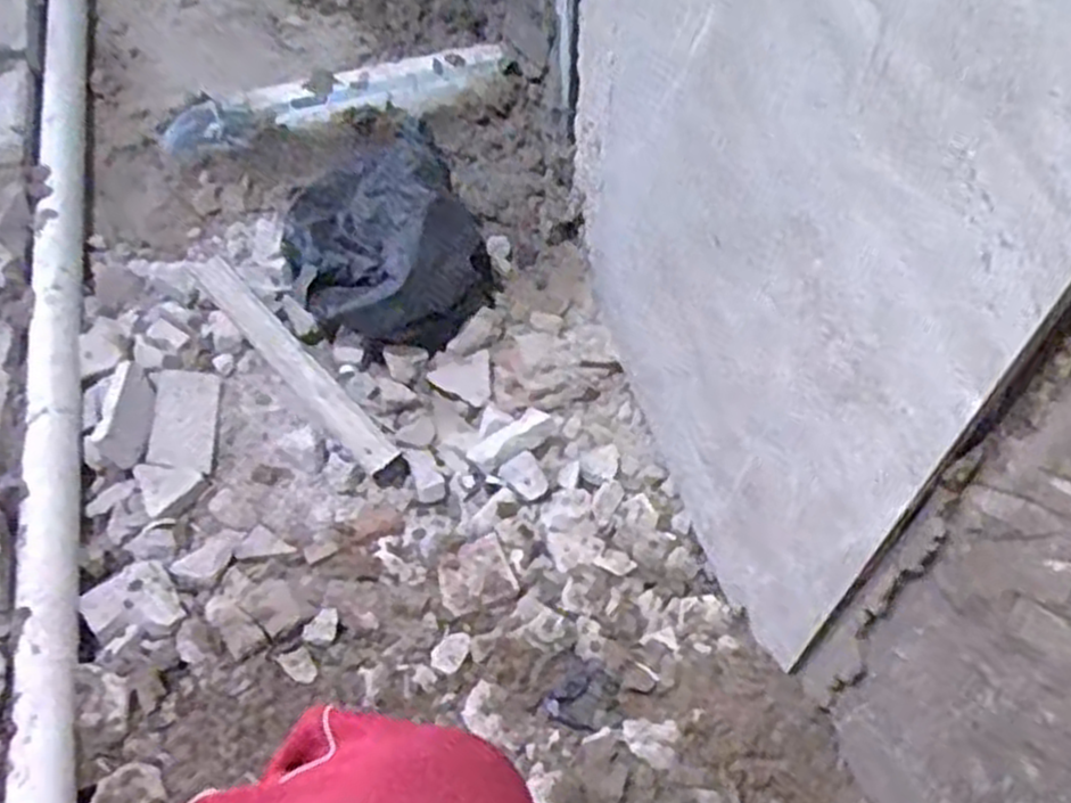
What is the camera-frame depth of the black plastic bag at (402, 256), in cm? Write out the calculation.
Edge pixels: (336, 166), (438, 352)
Physical size across the line of sight ~ 22.4 cm
Apparent size = sqrt((438 - 336)**2 + (352 - 166)**2) = 212 px
Focal length ~ 910 px
Distance = focal length * physical size / apparent size = 910 * 22.4 / 212 = 96.2 cm
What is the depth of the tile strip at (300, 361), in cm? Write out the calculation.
Edge pixels: (198, 262), (389, 468)
Physical size across the line of sight ~ 29.0 cm
Apparent size = sqrt((389 - 198)**2 + (468 - 262)**2) = 281 px
Distance = focal length * physical size / apparent size = 910 * 29.0 / 281 = 93.9 cm
